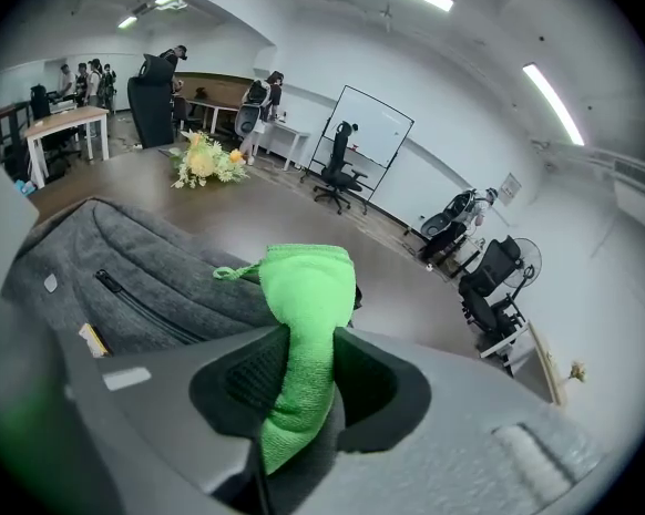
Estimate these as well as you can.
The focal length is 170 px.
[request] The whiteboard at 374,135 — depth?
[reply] about 218 centimeters
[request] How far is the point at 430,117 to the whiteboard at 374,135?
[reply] about 106 centimeters
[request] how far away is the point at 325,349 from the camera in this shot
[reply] about 9 centimeters
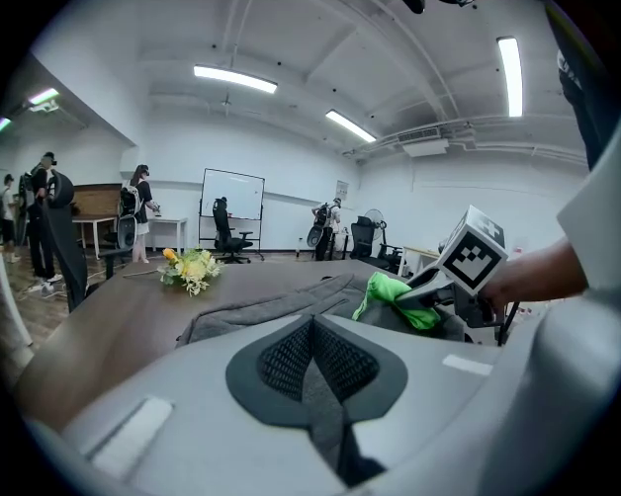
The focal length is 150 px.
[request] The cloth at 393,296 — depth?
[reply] about 24 centimeters
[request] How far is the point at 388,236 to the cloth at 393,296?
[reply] about 399 centimeters
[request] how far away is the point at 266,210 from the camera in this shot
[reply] about 330 centimeters
